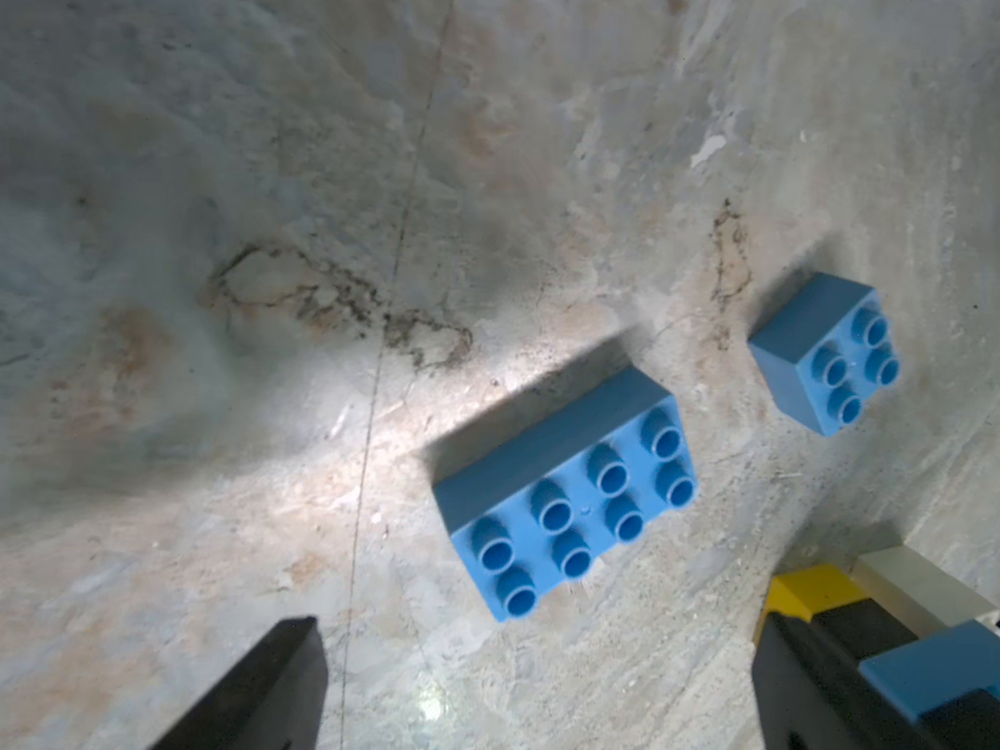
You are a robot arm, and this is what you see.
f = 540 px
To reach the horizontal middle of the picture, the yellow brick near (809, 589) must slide left.
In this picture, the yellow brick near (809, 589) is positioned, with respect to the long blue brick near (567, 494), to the right.
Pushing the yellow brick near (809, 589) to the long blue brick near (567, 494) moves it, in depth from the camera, closer
